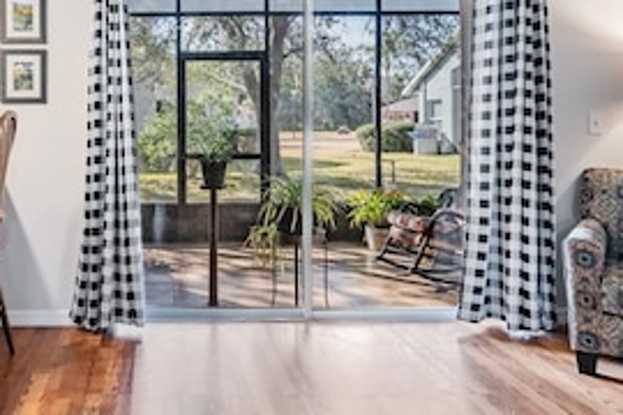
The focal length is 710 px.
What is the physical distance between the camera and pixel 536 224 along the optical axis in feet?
13.4

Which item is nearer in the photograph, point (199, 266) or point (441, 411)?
point (441, 411)

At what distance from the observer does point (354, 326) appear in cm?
411

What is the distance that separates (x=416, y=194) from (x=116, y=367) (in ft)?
6.65

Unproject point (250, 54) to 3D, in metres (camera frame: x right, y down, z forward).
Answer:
(-0.36, -0.87, 3.98)

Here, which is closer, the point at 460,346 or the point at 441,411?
the point at 441,411

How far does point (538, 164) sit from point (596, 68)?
2.28 feet

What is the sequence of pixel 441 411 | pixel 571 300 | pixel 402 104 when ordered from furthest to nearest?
1. pixel 402 104
2. pixel 571 300
3. pixel 441 411

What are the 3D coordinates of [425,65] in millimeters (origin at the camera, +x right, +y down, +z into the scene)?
(616, -823, 4238)

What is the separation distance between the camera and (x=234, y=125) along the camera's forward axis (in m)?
4.00

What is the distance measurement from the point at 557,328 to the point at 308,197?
1.48m

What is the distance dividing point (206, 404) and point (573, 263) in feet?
5.77

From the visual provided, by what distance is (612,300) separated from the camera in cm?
348

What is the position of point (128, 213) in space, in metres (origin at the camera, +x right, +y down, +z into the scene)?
(-0.97, 0.03, 3.63)

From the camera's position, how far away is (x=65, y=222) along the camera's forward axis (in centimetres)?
371

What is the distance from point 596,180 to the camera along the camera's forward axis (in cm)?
409

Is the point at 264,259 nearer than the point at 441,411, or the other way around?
the point at 441,411

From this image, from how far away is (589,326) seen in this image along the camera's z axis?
11.5ft

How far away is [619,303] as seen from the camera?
3474 mm

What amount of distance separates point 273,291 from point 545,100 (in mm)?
1785

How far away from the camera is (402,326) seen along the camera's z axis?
13.7 ft

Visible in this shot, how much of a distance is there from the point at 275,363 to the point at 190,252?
96cm

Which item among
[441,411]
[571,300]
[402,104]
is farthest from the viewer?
[402,104]
